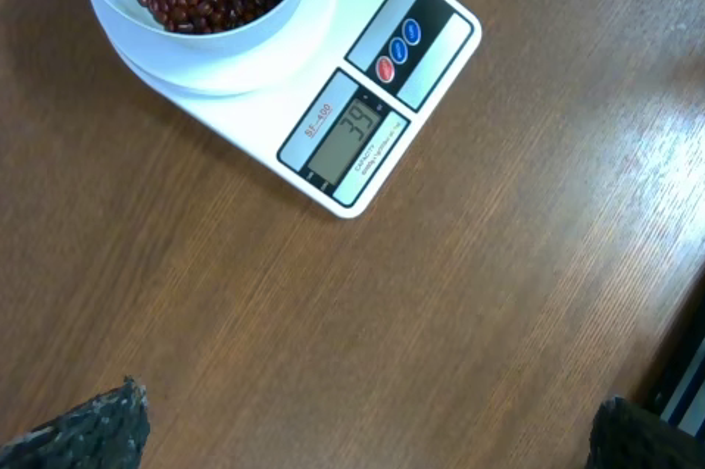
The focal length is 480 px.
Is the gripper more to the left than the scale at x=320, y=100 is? No
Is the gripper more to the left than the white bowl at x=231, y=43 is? No
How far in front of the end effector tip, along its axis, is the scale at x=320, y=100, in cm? Around 23 centimeters to go.
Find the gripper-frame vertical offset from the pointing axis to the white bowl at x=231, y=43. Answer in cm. Go 6 centimeters up.
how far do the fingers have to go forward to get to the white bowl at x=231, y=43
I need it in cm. 19 centimeters from the fingertips.
